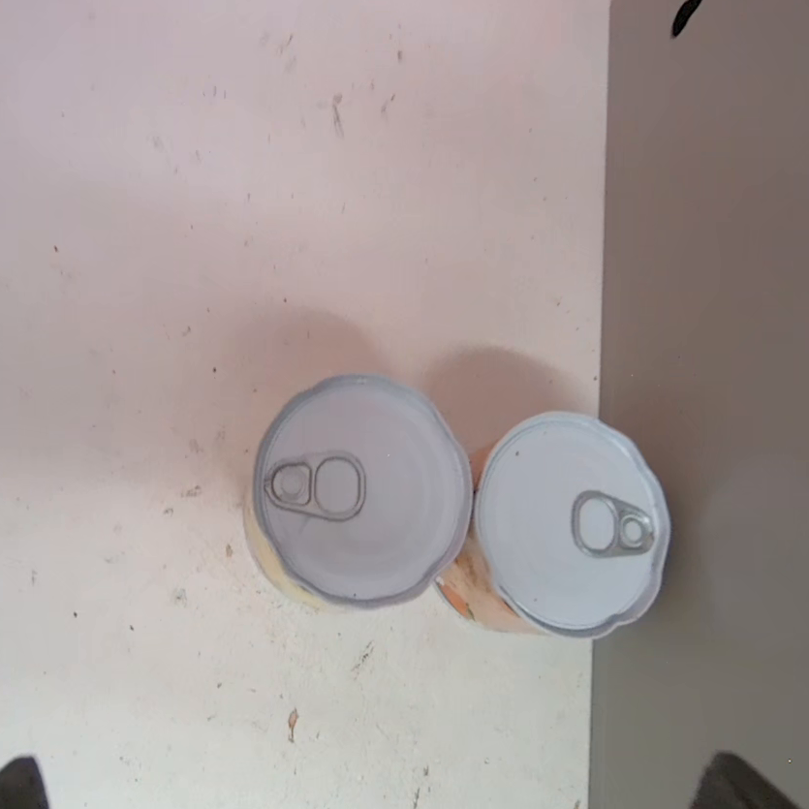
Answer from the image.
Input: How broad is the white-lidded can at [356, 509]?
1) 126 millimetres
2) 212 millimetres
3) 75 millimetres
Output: 3)
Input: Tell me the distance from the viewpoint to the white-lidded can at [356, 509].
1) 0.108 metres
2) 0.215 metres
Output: 2)
